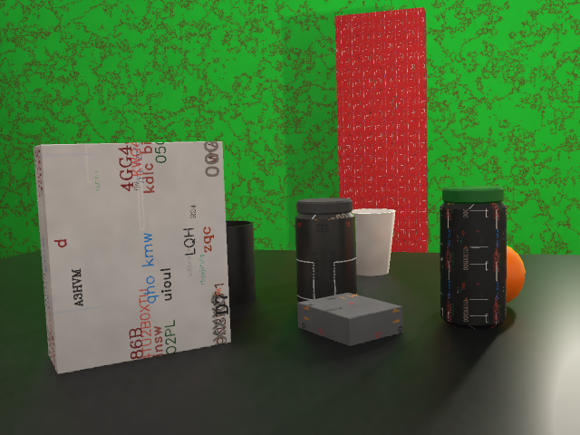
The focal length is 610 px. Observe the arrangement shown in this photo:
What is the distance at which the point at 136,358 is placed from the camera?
572 millimetres

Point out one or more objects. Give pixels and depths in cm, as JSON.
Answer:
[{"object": "jar", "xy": [473, 256], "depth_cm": 62.3}, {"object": "box", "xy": [350, 318], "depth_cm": 59.0}]

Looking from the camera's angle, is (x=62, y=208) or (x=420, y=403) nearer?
(x=420, y=403)

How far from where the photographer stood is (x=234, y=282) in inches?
30.20

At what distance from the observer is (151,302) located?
22.65 inches

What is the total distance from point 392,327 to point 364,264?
308 millimetres

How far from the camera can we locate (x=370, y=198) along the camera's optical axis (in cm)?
290.9

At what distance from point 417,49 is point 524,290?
7.103ft

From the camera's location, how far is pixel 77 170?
535mm

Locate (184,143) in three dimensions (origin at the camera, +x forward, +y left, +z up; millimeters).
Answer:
(579, 99, 70)

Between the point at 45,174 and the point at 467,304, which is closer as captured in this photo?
the point at 45,174

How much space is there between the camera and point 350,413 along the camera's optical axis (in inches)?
17.33

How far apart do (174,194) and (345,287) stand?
0.256m

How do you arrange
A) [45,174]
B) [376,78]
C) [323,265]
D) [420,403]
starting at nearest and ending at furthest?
[420,403], [45,174], [323,265], [376,78]

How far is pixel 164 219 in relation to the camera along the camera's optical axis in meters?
0.575

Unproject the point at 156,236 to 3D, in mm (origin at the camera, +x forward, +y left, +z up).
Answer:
(573, 125, -18)

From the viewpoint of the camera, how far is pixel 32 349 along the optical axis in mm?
617

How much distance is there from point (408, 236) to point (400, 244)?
5.5cm
